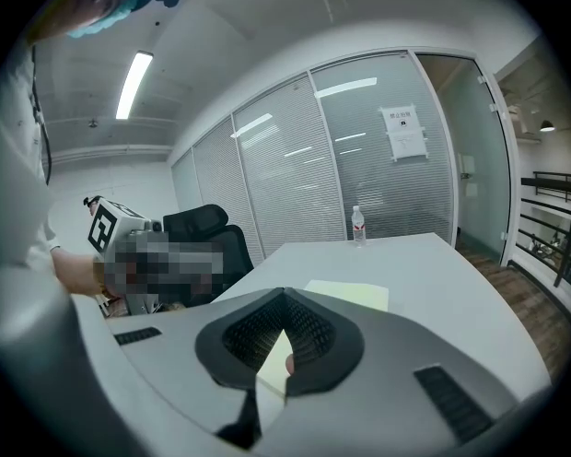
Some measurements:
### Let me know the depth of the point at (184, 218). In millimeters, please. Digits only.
616

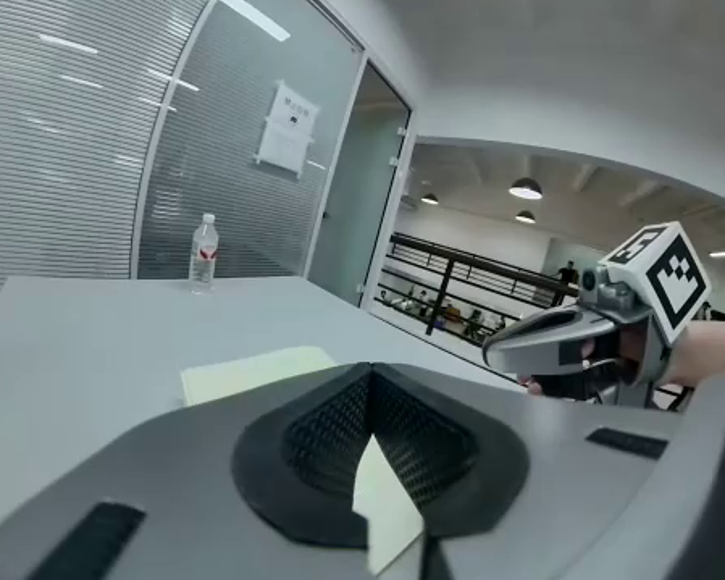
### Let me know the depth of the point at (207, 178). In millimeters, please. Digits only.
982

